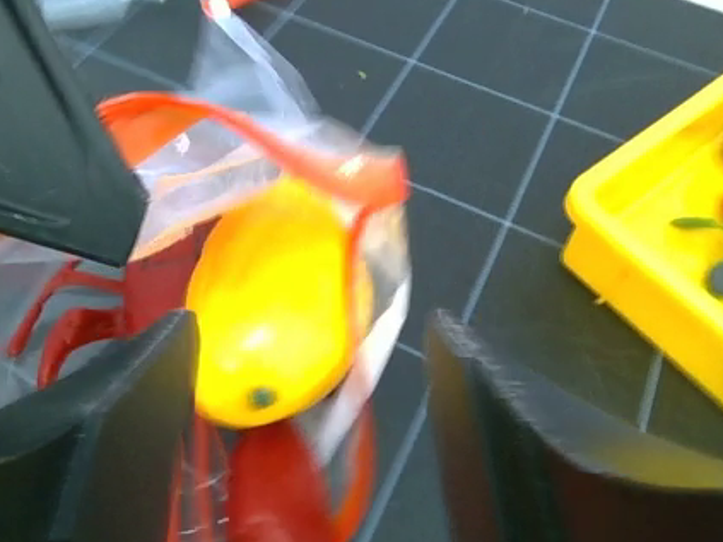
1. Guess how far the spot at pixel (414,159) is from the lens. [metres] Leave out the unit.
0.44
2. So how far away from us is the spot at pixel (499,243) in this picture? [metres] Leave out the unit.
0.41
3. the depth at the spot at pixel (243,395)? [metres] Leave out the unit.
0.21
